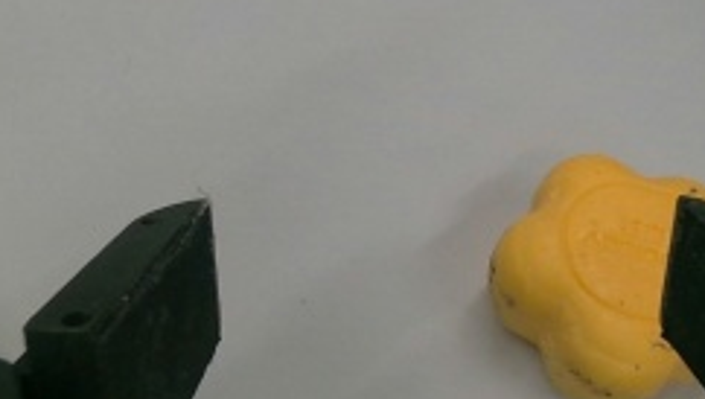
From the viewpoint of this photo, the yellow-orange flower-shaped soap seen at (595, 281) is 14.5 cm away.
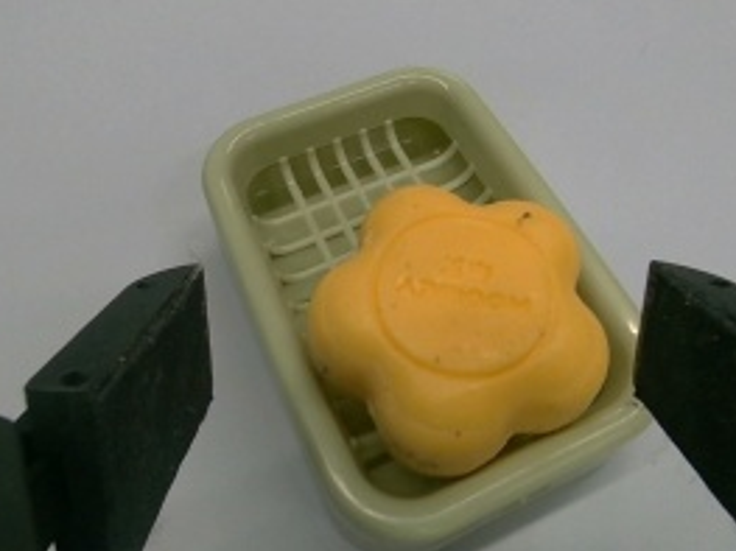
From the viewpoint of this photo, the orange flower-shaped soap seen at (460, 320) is 12.4 cm away.
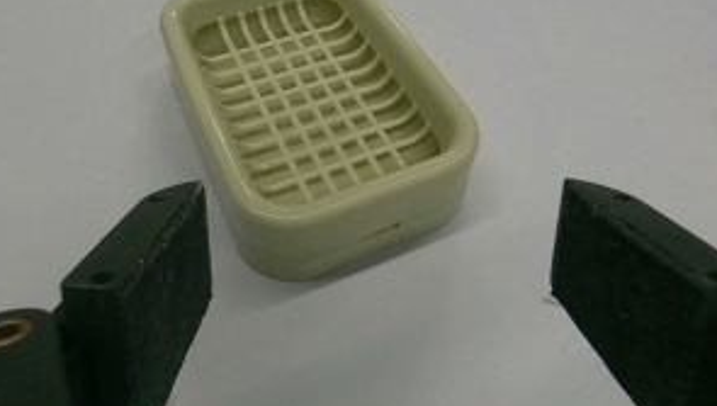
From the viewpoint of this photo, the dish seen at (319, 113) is 19.3 cm away.
